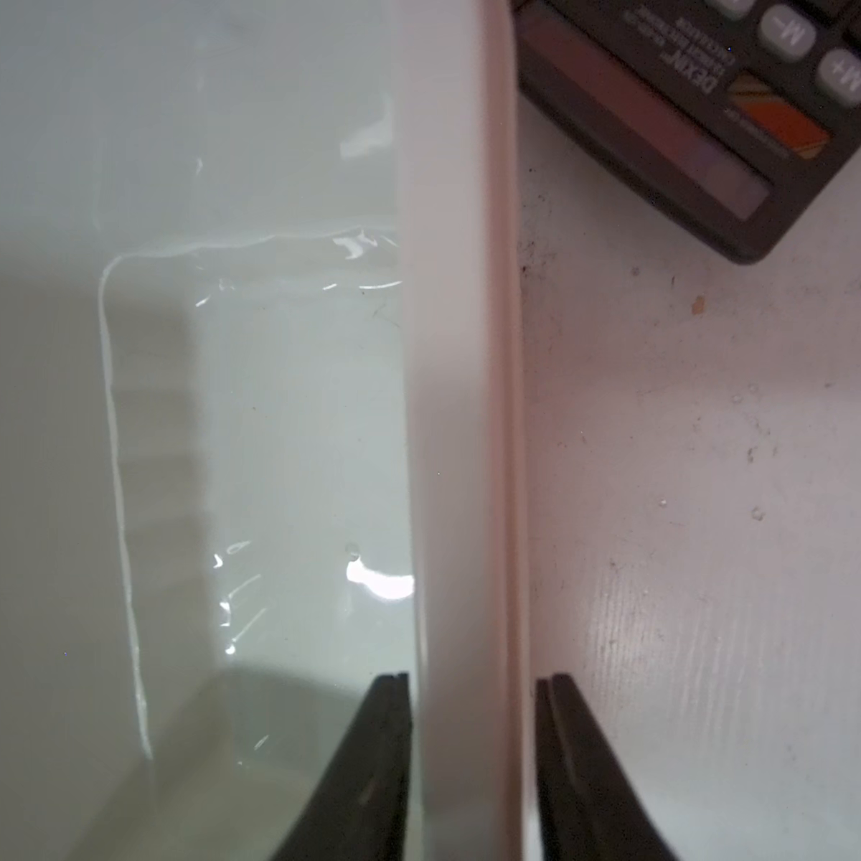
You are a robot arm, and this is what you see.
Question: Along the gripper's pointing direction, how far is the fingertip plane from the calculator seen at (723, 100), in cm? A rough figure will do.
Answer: 11 cm.

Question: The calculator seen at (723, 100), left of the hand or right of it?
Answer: Right.

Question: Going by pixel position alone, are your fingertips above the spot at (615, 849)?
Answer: Yes.

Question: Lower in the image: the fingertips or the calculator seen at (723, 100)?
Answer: The fingertips.

